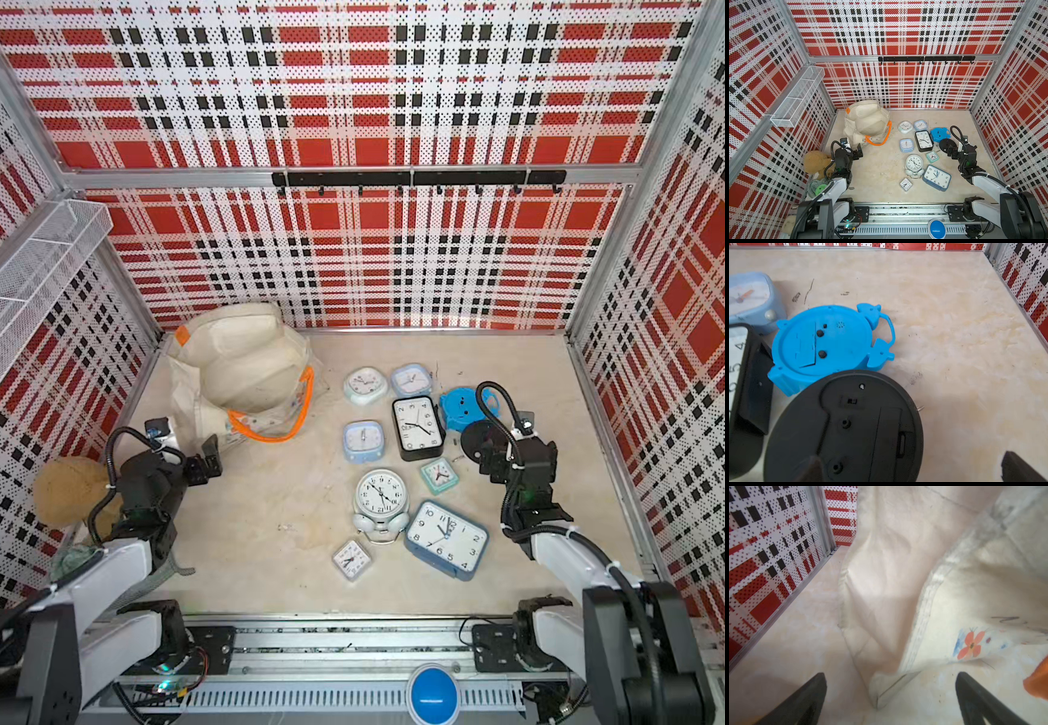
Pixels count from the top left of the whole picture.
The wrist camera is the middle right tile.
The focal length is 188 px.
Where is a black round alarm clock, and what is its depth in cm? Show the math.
Pixel: (847, 436)
Edges: (766, 450), (923, 450)
Apparent size = 923 - 766 = 157 px
Real size ~ 11.6 cm
Distance from the camera = focal length * real size / apparent size = 188 * 11.6 / 157 = 13.9 cm
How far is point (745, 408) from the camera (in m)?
0.17
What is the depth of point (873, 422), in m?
0.16
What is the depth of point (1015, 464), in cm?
8.9
